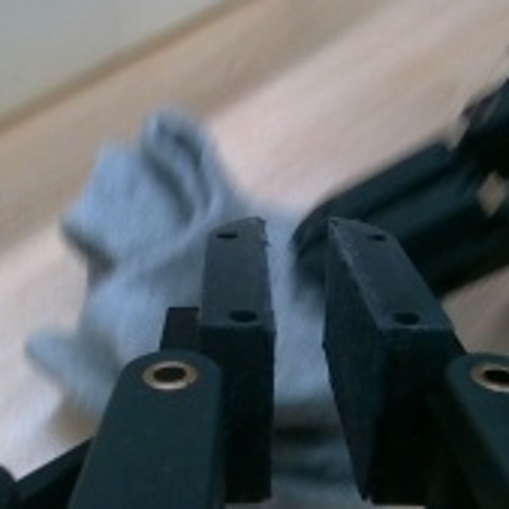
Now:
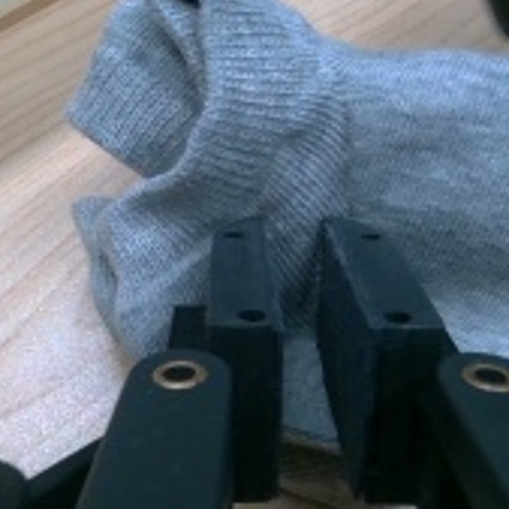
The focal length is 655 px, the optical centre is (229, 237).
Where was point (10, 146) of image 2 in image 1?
[4, 238]
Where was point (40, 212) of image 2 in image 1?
[30, 297]
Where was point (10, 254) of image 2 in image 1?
[4, 334]
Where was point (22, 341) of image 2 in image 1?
[14, 411]
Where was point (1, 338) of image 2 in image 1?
out of view
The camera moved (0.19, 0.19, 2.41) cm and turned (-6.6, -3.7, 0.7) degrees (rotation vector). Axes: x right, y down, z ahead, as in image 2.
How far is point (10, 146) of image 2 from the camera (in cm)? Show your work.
In image 1: (4, 238)
Lens distortion: small
Corrected for the turn = (4, 238) rotated by (6.6, 3.7, -0.7) degrees = (49, 165)
Shift in x = 49 − 10 = 39 px
Pixels from centre = 49 − 229 = -180 px
Depth = (focal length × move right − pixels from centre × move ahead) ÷ shift = (655 × 0.19 − (-180) × 2.41) ÷ 39 = (124.45 − (-433.8)) ÷ 39 = 558.25 ÷ 39 = 14.3 cm
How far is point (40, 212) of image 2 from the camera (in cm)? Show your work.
In image 1: (30, 297)
Lens distortion: small
Corrected for the turn = (30, 297) rotated by (6.6, 3.7, -0.7) degrees = (76, 223)
Shift in x = 76 − 40 = 36 px
Pixels from centre = 76 − 229 = -153 px
Depth = (focal length × move right − pixels from centre × move ahead) ÷ shift = (655 × 0.19 − (-153) × 2.41) ÷ 36 = (124.45 − (-368.73)) ÷ 36 = 493.18 ÷ 36 = 13.7 cm
